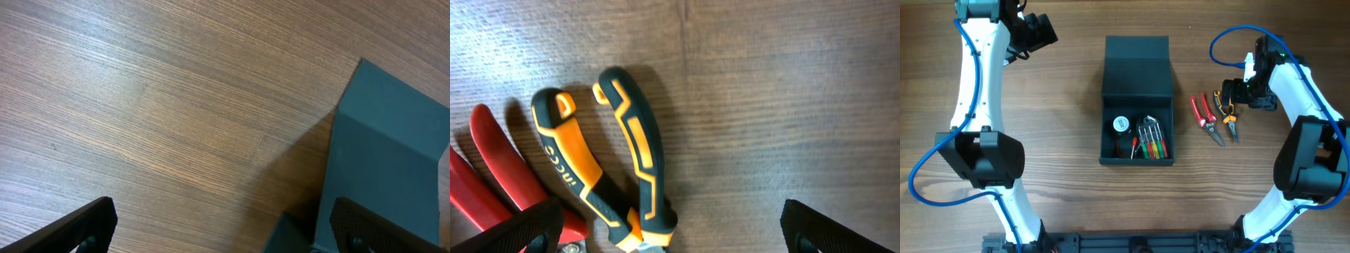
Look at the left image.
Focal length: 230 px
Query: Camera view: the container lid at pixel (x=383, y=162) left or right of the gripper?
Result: right
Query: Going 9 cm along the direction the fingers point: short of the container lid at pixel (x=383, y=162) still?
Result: Yes.
